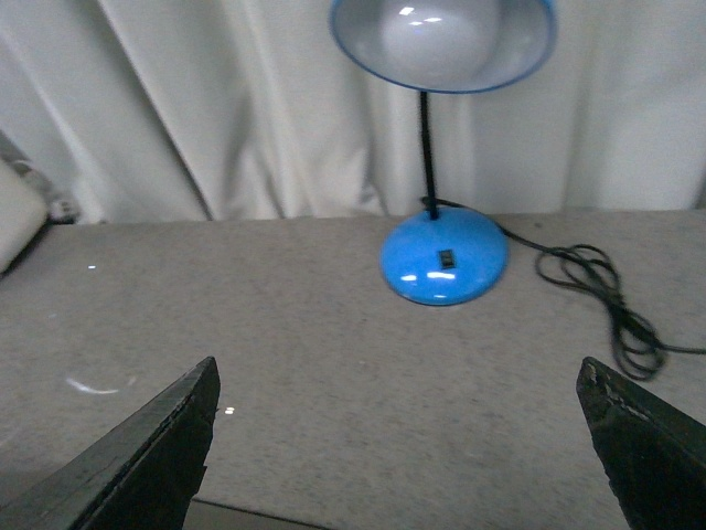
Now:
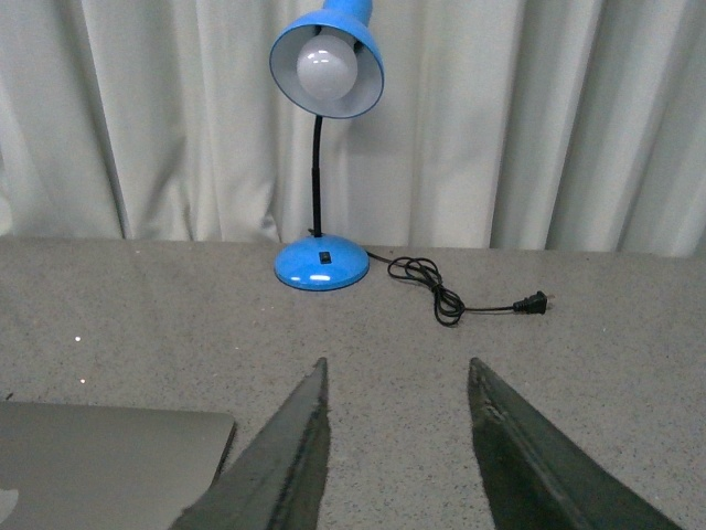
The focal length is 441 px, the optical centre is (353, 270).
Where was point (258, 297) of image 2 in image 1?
[364, 317]
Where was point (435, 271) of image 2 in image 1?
[607, 265]
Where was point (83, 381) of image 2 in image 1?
hidden
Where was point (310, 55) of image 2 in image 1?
[404, 10]
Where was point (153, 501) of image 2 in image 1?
out of view
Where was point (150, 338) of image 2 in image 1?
[245, 386]
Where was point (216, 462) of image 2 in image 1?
out of view
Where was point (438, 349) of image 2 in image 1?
hidden
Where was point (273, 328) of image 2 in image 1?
[385, 374]
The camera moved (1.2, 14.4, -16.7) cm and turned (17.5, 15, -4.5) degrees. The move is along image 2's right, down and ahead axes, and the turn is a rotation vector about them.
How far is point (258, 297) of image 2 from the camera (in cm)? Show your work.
In image 1: (364, 317)
Lens distortion: small
With the camera's turn undone = (364, 317) rotated by (-17.5, -15, 4.5) degrees = (231, 463)
Parallax in y = 463 - 297 = 166 px
Pixels from centre = 463 - 270 = 193 px
Depth = (focal length * move down - pixels from centre * move ahead) / parallax = (441 * 14.4 - 193 * (-16.7)) / 166 = (6350.4 - (-3223.1)) / 166 = 9573.5 / 166 = 57.7 cm
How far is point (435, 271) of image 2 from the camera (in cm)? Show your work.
In image 1: (607, 265)
Lens distortion: small
With the camera's turn undone = (607, 265) rotated by (-17.5, -15, 4.5) degrees = (473, 412)
Parallax in y = 412 - 271 = 141 px
Pixels from centre = 412 - 270 = 142 px
Depth = (focal length * move down - pixels from centre * move ahead) / parallax = (441 * 14.4 - 142 * (-16.7)) / 141 = (6350.4 - (-2371.4)) / 141 = 8721.8 / 141 = 61.9 cm
